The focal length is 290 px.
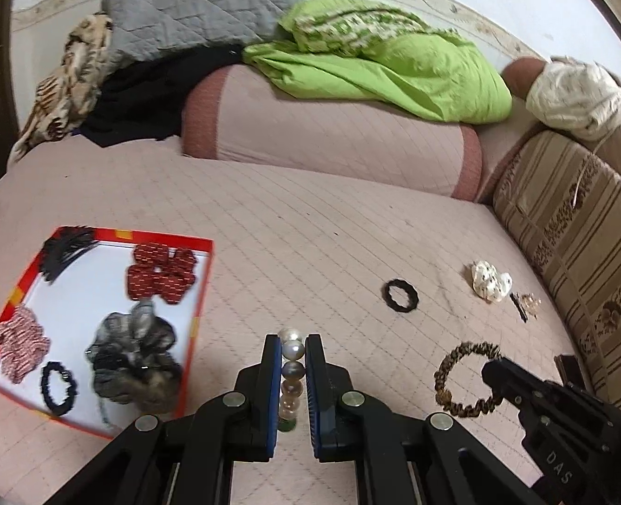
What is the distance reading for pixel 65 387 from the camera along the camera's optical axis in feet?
0.599

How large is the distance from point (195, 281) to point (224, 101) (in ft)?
1.475

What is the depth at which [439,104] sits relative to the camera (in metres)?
0.585

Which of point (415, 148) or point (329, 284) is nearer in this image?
point (329, 284)

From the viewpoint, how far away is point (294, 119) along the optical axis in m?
0.593

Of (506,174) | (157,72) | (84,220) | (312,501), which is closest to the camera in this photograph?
(312,501)

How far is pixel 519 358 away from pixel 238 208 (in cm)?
52.6

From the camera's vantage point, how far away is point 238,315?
0.319m

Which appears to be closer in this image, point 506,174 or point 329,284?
point 329,284

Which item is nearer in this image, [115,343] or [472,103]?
[115,343]

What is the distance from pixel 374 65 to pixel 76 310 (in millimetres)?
727

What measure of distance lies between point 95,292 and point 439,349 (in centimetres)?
45.1

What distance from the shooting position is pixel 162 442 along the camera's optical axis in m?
0.058

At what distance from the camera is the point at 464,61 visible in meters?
0.542

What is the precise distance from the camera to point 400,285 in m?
0.412

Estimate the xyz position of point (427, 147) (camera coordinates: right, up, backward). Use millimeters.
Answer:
(295, 268, -645)

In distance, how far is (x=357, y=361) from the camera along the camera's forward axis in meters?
0.308

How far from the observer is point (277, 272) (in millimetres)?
382

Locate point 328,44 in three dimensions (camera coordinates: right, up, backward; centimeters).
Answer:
(4.9, 48.7, -53.9)

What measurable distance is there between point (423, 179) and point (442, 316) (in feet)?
1.398

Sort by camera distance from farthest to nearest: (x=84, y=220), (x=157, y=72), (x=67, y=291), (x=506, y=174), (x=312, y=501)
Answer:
1. (x=506, y=174)
2. (x=157, y=72)
3. (x=84, y=220)
4. (x=67, y=291)
5. (x=312, y=501)

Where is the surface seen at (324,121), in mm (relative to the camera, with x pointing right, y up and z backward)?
(34, 297, -601)

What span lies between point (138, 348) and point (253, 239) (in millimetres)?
243
